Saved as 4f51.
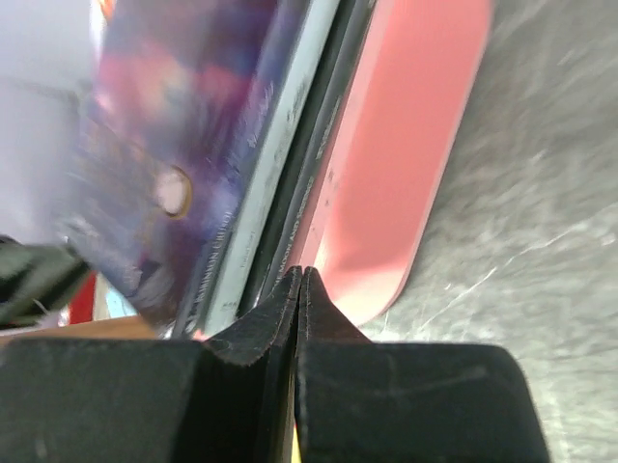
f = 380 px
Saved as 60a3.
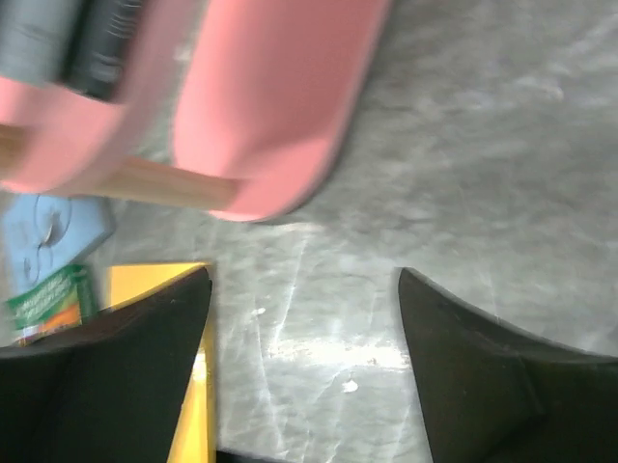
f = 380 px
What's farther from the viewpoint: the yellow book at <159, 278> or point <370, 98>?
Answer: yellow book at <159, 278>
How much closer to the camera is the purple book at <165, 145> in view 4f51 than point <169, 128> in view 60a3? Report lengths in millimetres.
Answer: 239
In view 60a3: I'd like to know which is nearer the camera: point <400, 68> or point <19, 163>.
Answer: point <19, 163>
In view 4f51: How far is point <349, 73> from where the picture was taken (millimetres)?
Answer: 193
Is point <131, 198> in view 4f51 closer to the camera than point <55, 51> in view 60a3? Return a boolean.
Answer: False
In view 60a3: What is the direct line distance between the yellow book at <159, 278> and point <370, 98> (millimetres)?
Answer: 279
